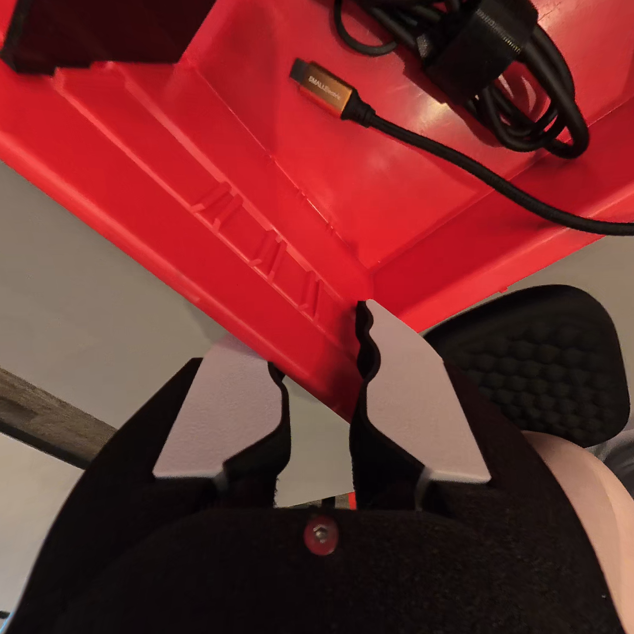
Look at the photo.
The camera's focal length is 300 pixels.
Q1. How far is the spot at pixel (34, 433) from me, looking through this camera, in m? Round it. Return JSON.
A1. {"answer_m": 1.91}

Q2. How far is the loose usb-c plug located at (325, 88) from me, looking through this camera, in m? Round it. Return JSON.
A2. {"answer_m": 0.13}

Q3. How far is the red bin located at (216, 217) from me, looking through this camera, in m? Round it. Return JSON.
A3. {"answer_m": 0.10}

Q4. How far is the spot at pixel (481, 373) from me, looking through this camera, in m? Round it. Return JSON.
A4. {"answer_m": 0.20}

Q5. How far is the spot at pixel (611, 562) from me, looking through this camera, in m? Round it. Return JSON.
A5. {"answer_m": 0.18}

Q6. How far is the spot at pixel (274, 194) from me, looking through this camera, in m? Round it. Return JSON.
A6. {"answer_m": 0.14}

